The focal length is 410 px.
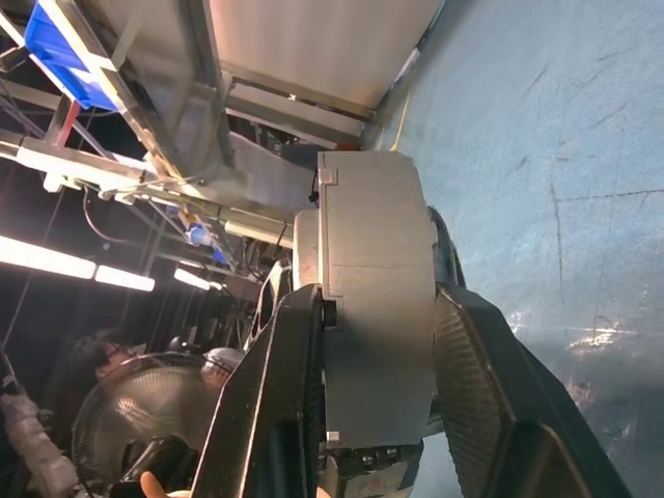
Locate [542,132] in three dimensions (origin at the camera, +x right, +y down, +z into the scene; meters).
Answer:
(0.164, -0.092, 0.314)

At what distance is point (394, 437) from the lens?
0.102 metres

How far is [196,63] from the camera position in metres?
0.906

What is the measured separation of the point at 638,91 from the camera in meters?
0.229

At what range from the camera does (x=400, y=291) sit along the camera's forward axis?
0.306ft

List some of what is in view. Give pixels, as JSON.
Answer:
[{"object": "blue bin", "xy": [63, 55]}, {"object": "fan", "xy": [129, 440]}]

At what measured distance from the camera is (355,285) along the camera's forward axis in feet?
0.307

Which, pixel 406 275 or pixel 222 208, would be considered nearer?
pixel 406 275

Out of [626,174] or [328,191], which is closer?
[328,191]

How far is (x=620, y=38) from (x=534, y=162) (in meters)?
0.091

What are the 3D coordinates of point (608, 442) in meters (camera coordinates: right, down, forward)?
(0.126, 0.087, 0.185)

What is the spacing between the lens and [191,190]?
0.966 m

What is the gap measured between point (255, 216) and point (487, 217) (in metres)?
0.752

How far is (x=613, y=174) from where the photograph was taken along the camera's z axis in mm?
229

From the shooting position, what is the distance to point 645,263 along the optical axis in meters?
0.192

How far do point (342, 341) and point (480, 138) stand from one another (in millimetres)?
389

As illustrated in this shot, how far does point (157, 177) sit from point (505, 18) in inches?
29.91

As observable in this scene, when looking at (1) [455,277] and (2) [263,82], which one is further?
(2) [263,82]
